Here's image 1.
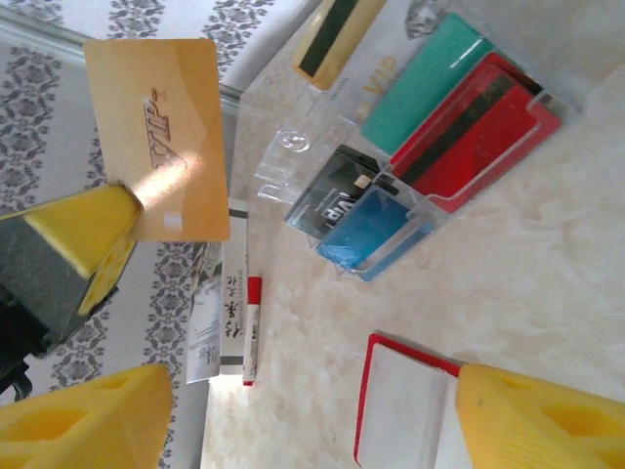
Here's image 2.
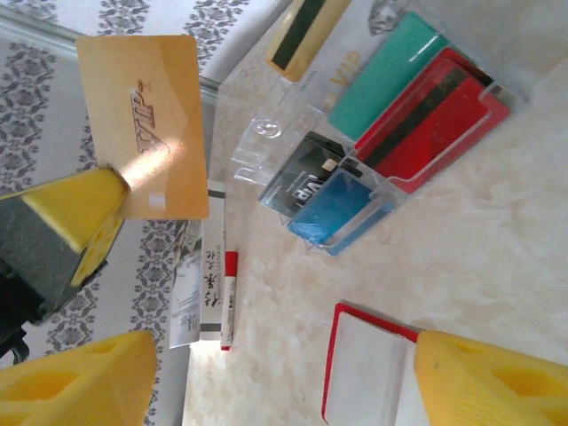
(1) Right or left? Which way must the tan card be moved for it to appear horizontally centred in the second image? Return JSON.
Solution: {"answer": "right"}
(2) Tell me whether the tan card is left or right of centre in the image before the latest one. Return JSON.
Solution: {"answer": "left"}
